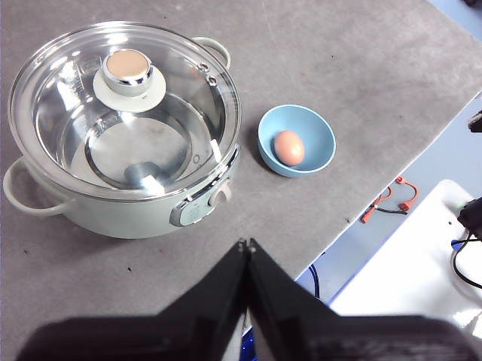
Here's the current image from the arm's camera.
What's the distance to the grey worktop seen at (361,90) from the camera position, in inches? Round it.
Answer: 25 inches
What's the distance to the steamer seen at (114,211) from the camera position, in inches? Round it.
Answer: 13 inches
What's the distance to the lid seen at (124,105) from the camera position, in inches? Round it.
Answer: 13 inches
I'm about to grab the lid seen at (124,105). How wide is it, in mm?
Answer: 239 millimetres
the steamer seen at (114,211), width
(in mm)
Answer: 230 millimetres
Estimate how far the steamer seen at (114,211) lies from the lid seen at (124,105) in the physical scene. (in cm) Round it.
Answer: 11 centimetres
